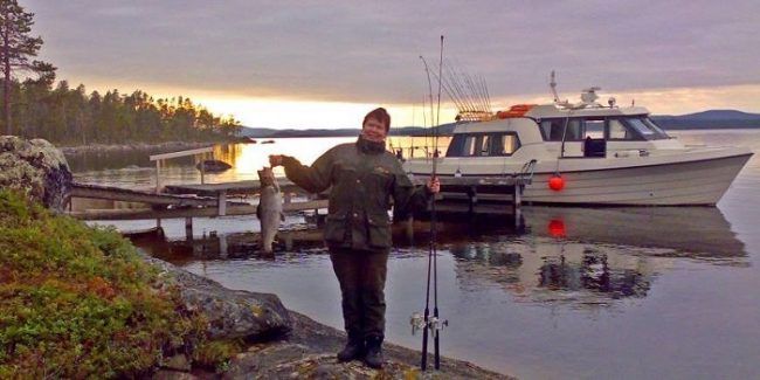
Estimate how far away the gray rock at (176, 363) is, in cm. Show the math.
Opposite edges: (162, 365), (190, 366)
Actual span ≈ 22.8 cm
Span in pixels = √((190 - 162)² + (366 - 365)²) = 28 px
Focal length ≈ 700 px
Distance from the camera = focal length × actual span / span in pixels = 700 × 22.8 / 28 = 570.0 cm
